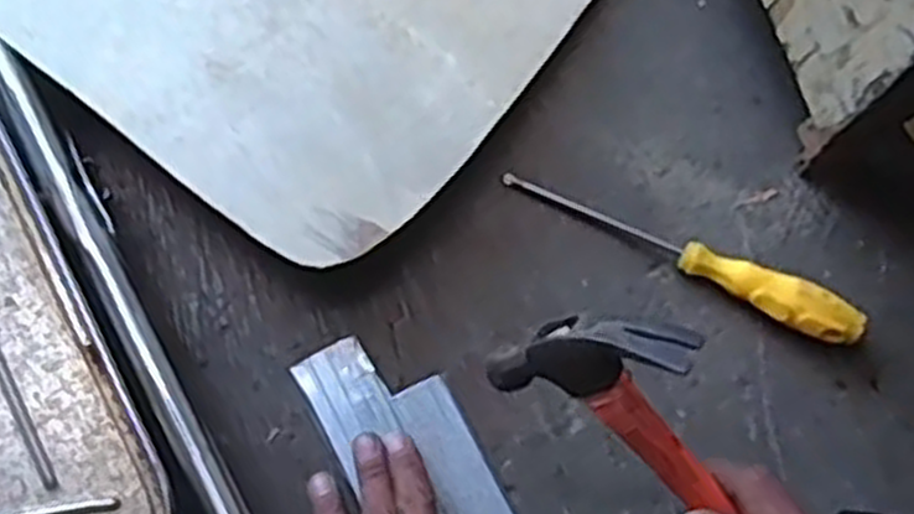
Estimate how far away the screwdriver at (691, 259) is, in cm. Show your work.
Opposite edges: (511, 174), (855, 344)
Real size across the view ≈ 23.0 cm
Size in pixels = √((855 - 511)² + (344 - 174)²) = 384 px
Focal length ≈ 990 px
Distance = focal length · real size / size in pixels = 990 · 23.0 / 384 = 59.3 cm
